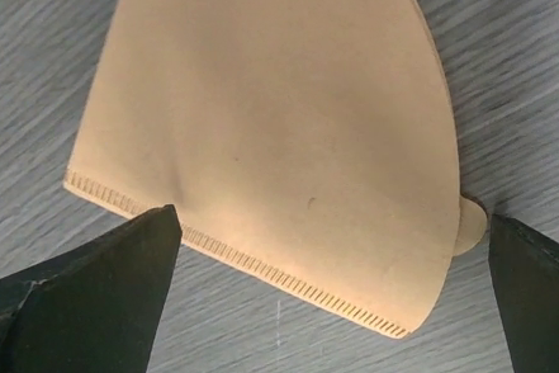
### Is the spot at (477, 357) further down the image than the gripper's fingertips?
Yes.

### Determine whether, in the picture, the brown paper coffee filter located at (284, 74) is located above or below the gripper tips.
The brown paper coffee filter located at (284, 74) appears above the gripper tips in the picture.

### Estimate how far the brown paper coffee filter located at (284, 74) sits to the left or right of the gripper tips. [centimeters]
Around 1.2 cm left.

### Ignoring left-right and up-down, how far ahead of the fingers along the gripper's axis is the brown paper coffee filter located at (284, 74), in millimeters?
25 mm.

